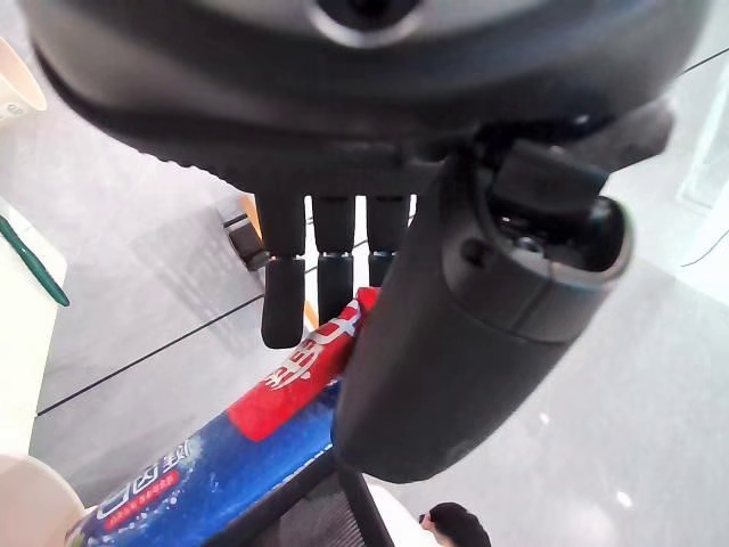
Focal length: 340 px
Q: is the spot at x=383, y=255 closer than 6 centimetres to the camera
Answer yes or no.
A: no
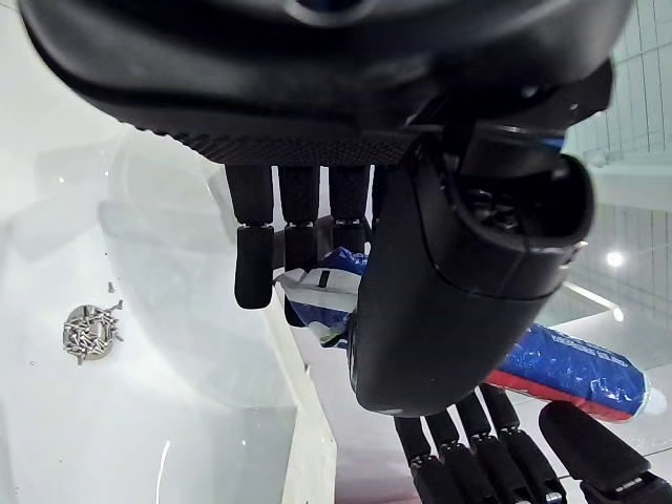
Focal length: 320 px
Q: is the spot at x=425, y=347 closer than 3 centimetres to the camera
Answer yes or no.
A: no
